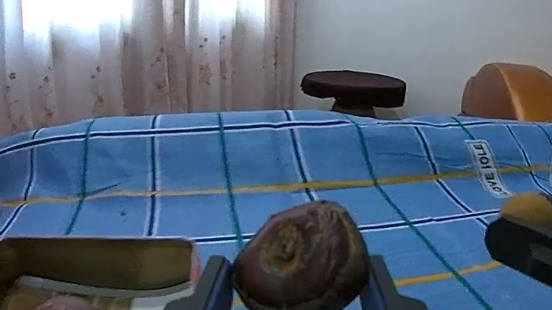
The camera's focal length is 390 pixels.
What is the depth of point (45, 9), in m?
0.88
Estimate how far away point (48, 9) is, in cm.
89.4
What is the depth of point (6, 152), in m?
0.37
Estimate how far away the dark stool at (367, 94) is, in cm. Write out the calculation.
True span ≈ 58.6 cm
Opposite edges: (300, 86), (404, 99)
Span in pixels = √((404 - 300)² + (99 - 86)²) = 105 px
Distance = focal length · true span / span in pixels = 390 · 58.6 / 105 = 217.7 cm
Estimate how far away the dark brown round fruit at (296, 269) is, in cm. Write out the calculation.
True span ≈ 3.9 cm
Opposite edges: (245, 303), (358, 229)
Span in pixels = √((358 - 245)² + (303 - 229)²) = 135 px
Distance = focal length · true span / span in pixels = 390 · 3.9 / 135 = 11.3 cm
